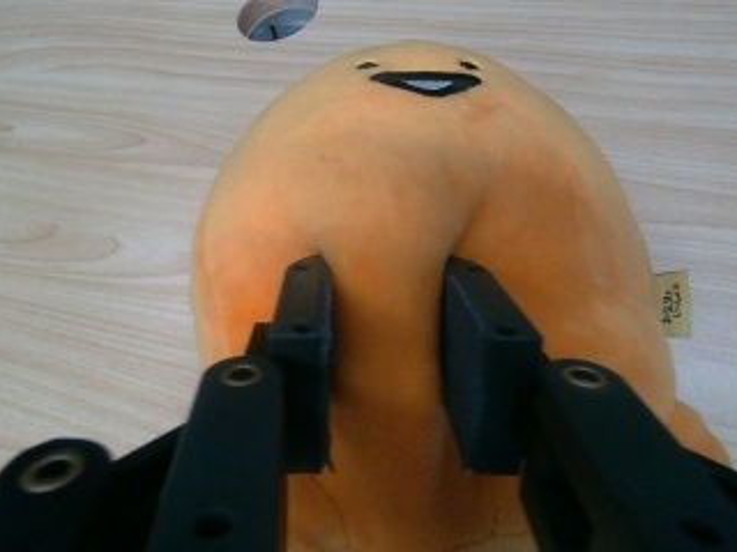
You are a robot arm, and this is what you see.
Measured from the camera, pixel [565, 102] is twenty-three centimetres away.
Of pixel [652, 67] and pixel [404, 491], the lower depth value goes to pixel [404, 491].
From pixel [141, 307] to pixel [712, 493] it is twenty-one centimetres.
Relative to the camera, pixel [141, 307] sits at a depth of twenty-two centimetres.
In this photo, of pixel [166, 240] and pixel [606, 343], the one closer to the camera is pixel [606, 343].
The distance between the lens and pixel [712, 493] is five centimetres.
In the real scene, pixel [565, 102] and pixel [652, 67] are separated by four centimetres, point to point.
